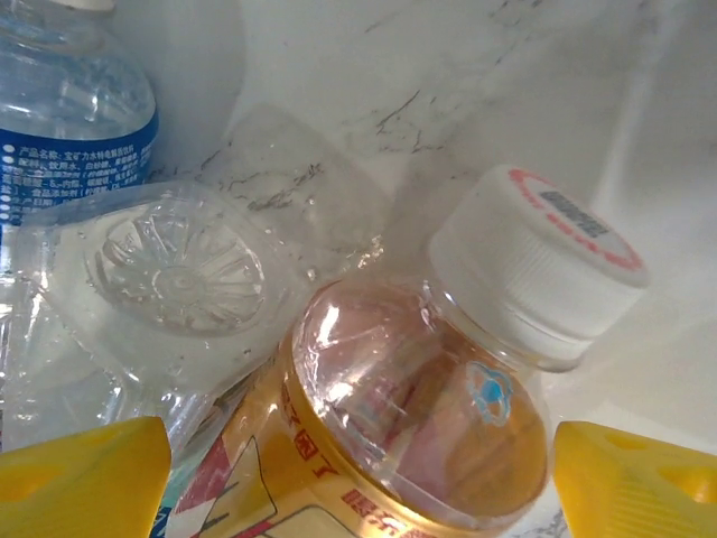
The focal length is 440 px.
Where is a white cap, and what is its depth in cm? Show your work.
Position in the image: (536, 269)
Edge pixels: (458, 207), (608, 326)
Apparent size = √((608 - 458)² + (326 - 207)²) = 191 px
True size ≈ 2.8 cm
Depth = focal length · true size / apparent size = 440 · 2.8 / 191 = 6.5 cm
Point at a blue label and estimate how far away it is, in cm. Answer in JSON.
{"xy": [48, 173], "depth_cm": 10.0}
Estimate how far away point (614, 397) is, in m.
0.102
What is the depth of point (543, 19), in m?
0.084
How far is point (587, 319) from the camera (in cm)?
6.1
